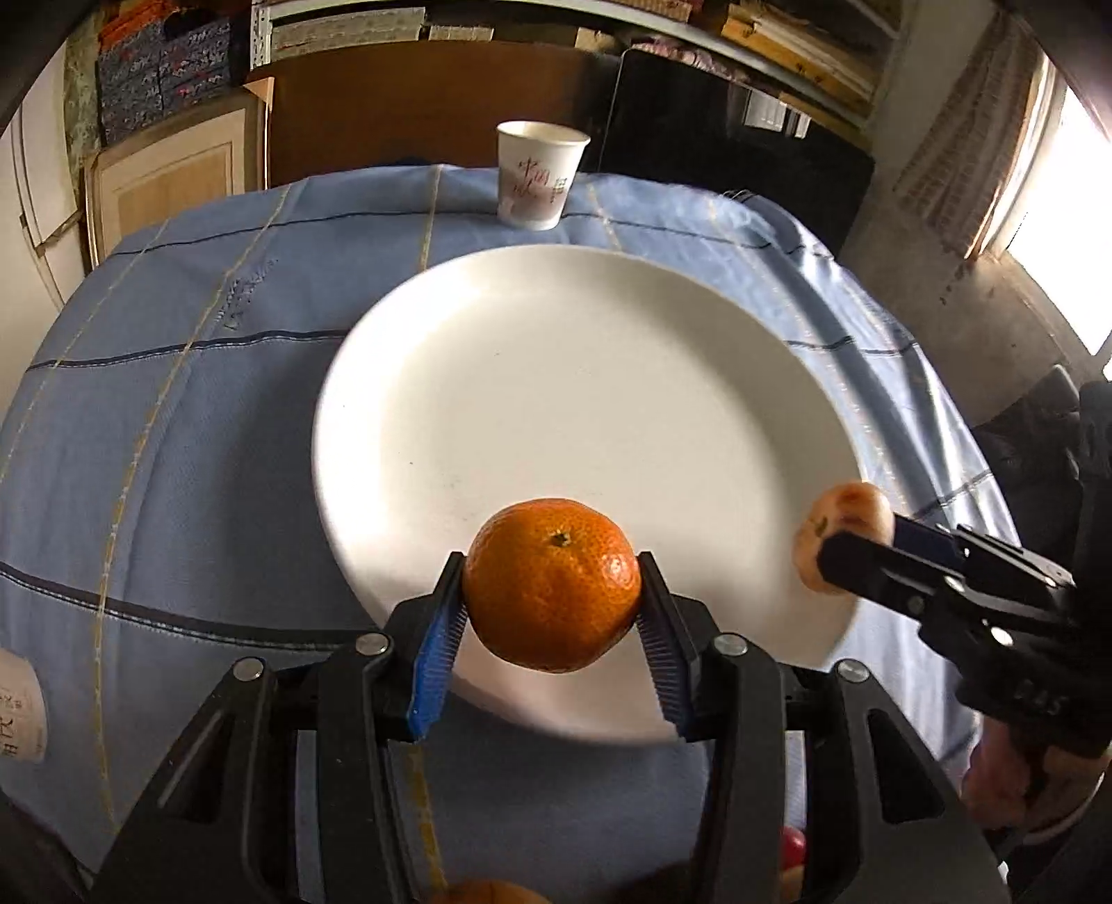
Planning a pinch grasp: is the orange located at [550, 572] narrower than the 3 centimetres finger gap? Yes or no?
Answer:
No.
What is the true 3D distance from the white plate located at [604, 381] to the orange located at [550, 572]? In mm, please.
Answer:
They're about 145 millimetres apart.
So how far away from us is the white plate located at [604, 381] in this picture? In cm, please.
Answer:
21.8 centimetres.
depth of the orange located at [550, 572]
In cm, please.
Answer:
It's 9.2 centimetres away.
